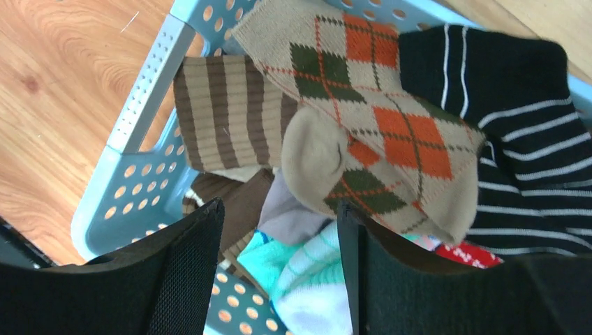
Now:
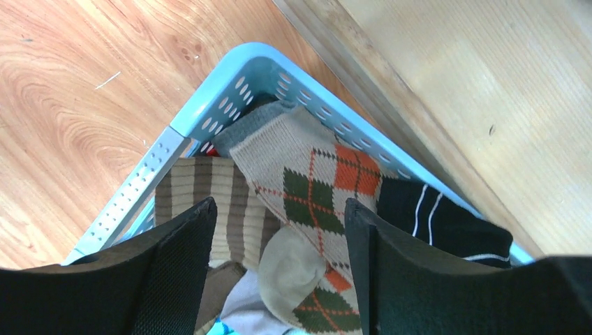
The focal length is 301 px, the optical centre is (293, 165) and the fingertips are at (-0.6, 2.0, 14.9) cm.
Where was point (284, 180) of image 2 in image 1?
[292, 56]
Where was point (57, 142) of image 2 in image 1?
[97, 87]
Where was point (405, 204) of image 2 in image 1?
[429, 62]
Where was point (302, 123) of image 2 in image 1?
out of view
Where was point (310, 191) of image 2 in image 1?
[321, 66]
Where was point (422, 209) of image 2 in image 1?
[451, 63]
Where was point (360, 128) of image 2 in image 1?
out of view
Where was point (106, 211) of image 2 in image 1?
[122, 116]
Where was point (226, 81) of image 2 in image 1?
out of view
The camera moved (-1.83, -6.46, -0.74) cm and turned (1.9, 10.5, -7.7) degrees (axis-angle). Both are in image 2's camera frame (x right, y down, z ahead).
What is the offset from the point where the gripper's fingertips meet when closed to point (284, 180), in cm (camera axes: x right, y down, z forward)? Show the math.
In image 1: (292, 56)
Lens distortion: small
With the camera's turn undone = (292, 56) rotated by (-1.9, -10.5, 7.7) degrees = (251, 63)
Disparity in y = 63 - 180 = -117 px
Pixels from centre = 63 - 165 = -102 px
Depth = (focal length * move down - pixels from centre * move ahead) / disparity = (301 * (-6.46) - (-102) * (-0.74)) / (-117) = (-1944.46 - 75.48) / (-117) = -2019.94 / (-117) = 17.3 cm
Right of the camera = (x - centre x) * depth / focal length = (284 - 293) * 17.3 / 301 = -0.5 cm
Down from the camera = (y - centre y) * depth / focal length = (180 - 165) * 17.3 / 301 = 0.9 cm
Offset = (right, down, depth) - fingertips = (-0.5, 0.9, 17.3) - (-0.6, 2.0, 14.9) = (0.1, -1.1, 2.4) cm
Would the fingertips close on that exact spot? no
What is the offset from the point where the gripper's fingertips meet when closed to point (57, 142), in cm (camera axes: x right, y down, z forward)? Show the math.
In image 1: (97, 87)
Lens distortion: small
With the camera's turn undone = (97, 87) rotated by (-1.9, -10.5, 7.7) degrees = (24, 54)
Disparity in y = 54 - 142 = -88 px
Pixels from centre = 54 - 165 = -111 px
Depth = (focal length * move down - pixels from centre * move ahead) / disparity = (301 * (-6.46) - (-111) * (-0.74)) / (-88) = (-1944.46 - 82.14) / (-88) = -2026.6 / (-88) = 23.0 cm
Right of the camera ~ -18.2 cm
Down from the camera ~ -1.8 cm
Offset = (right, down, depth) - fingertips = (-18.2, -1.8, 23.0) - (-0.6, 2.0, 14.9) = (-17.6, -3.8, 8.1) cm
Would the fingertips close on that exact spot? no
